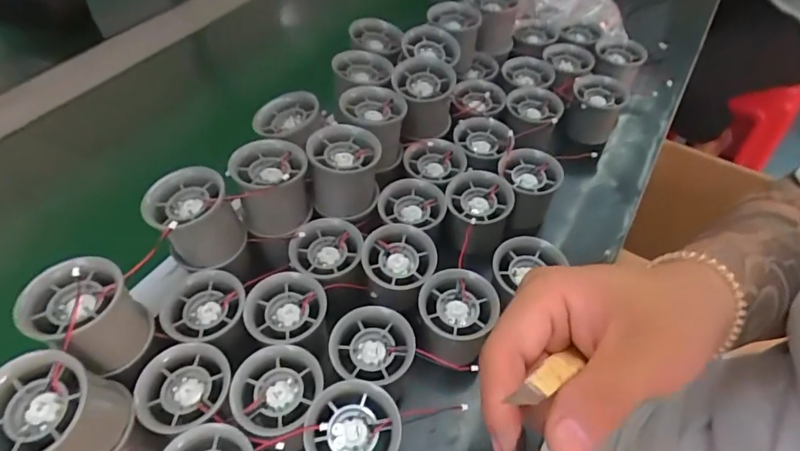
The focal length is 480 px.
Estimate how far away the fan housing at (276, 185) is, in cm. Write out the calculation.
Opposite edges: (268, 139), (268, 236)
Physical size ≈ 7.6 cm
Apparent size = 236 - 139 = 97 px
Distance = focal length · physical size / apparent size = 480 · 7.6 / 97 = 37.6 cm
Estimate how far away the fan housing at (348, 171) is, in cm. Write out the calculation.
Opposite edges: (344, 124), (344, 218)
Physical size ≈ 7.6 cm
Apparent size = 218 - 124 = 94 px
Distance = focal length · physical size / apparent size = 480 · 7.6 / 94 = 38.8 cm
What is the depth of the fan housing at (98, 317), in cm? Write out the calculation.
Opposite edges: (29, 283), (149, 346)
Physical size ≈ 8.4 cm
Apparent size = √((149 - 29)² + (346 - 283)²) = 136 px
Distance = focal length · physical size / apparent size = 480 · 8.4 / 136 = 29.6 cm
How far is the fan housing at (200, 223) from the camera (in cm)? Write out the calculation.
Opposite edges: (170, 172), (214, 267)
Physical size ≈ 7.6 cm
Apparent size = √((214 - 170)² + (267 - 172)²) = 105 px
Distance = focal length · physical size / apparent size = 480 · 7.6 / 105 = 34.7 cm
